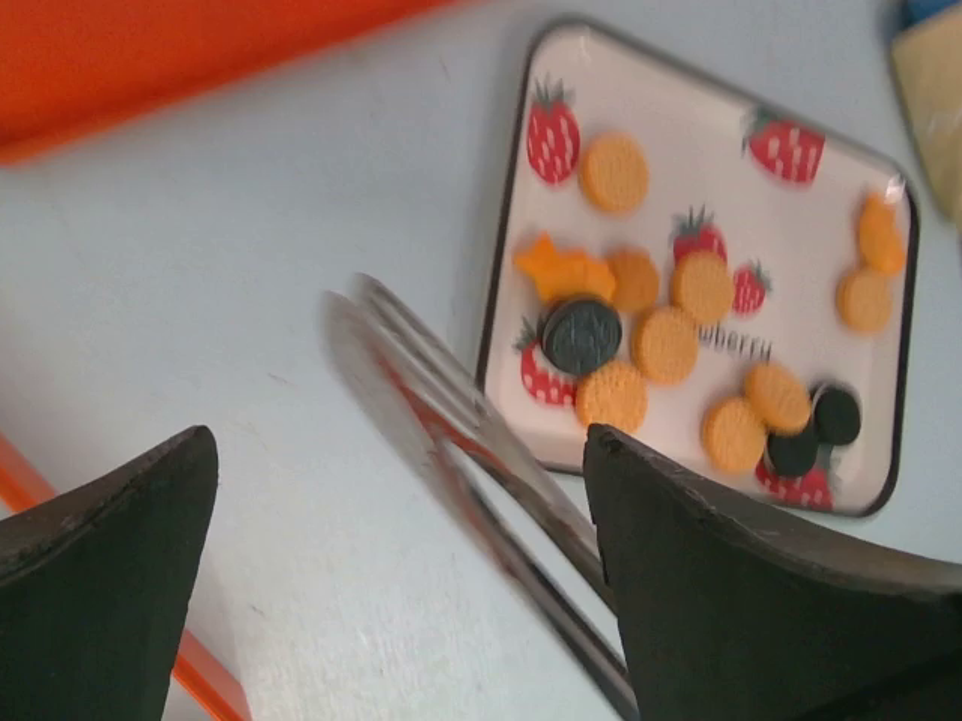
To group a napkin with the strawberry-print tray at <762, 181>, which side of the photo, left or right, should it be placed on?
right
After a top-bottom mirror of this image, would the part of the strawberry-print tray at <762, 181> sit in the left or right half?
right
